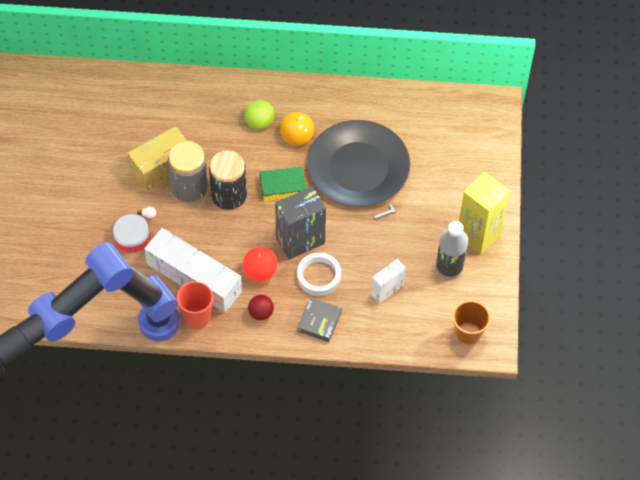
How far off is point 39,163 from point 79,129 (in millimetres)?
127

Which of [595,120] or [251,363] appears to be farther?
[595,120]

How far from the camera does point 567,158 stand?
15.845 feet

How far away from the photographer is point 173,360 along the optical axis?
4502 millimetres

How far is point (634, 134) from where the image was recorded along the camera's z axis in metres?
4.872

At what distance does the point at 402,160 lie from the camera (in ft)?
12.853

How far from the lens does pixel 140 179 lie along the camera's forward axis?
3.873 metres

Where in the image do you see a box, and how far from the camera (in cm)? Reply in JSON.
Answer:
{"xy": [319, 320], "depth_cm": 370.4}

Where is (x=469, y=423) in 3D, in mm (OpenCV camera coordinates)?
(388, 476, 4422)

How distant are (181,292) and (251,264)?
172 millimetres

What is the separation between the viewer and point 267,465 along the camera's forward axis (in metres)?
4.358

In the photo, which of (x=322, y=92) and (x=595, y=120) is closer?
(x=322, y=92)

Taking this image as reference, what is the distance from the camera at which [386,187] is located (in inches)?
153.05

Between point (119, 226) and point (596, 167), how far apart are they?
1603mm

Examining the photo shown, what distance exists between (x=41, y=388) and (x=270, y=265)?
101.4 centimetres

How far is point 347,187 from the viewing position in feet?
12.775

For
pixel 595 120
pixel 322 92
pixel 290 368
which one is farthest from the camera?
pixel 595 120

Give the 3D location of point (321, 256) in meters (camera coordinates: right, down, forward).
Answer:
(0.003, 0.037, 3.781)
